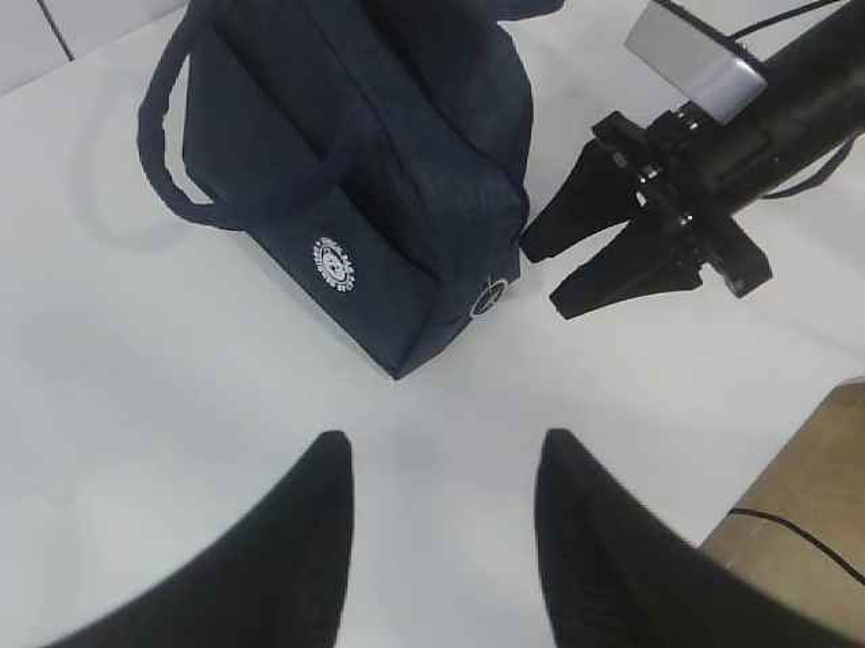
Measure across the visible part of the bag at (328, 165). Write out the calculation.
True size ≈ 18.0 cm
Edge pixels: (138, 137), (526, 196)
Apparent size = √((526 - 138)² + (196 - 137)²) = 392 px
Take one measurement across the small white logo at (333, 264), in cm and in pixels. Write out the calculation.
True size ≈ 3.2 cm
Edge pixels: (318, 241), (350, 289)
Apparent size = √((350 - 318)² + (289 - 241)²) = 58 px
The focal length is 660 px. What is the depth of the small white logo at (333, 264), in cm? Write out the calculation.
Depth = focal length × true size / apparent size = 660 × 3.2 / 58 = 36.4 cm
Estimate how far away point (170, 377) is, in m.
0.418
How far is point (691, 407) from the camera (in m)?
0.428
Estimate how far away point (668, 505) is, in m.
0.399
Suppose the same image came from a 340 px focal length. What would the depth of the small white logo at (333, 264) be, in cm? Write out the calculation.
Depth = focal length × true size / apparent size = 340 × 3.2 / 58 = 18.8 cm
